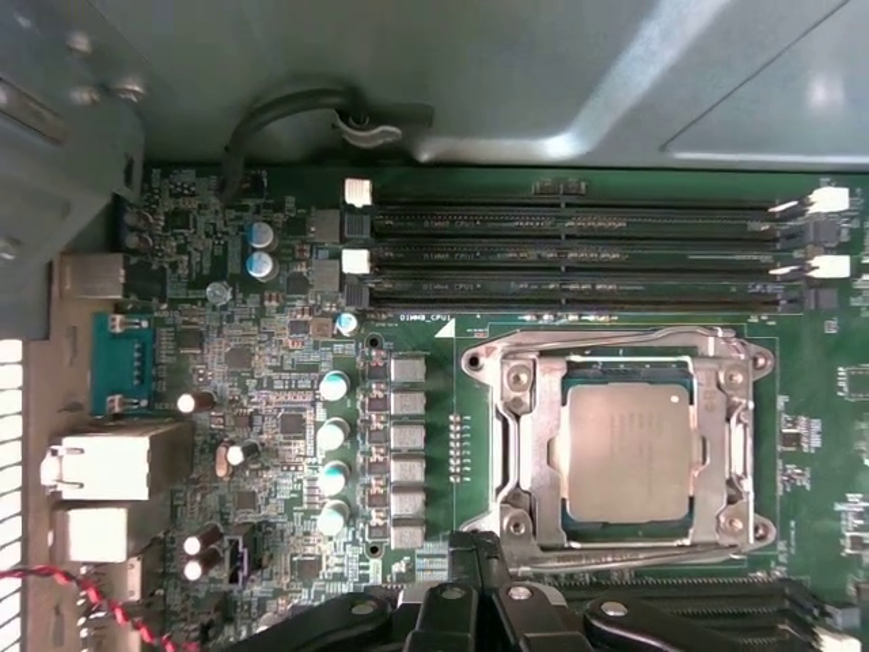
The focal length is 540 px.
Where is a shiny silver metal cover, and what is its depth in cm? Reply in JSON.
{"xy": [619, 442], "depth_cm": 16.6}
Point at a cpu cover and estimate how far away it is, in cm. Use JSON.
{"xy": [619, 356], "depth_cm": 17.2}
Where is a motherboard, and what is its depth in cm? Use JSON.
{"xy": [272, 408], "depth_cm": 17.1}
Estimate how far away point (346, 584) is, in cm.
17.1
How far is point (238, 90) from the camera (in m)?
0.13
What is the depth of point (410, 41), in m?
0.11
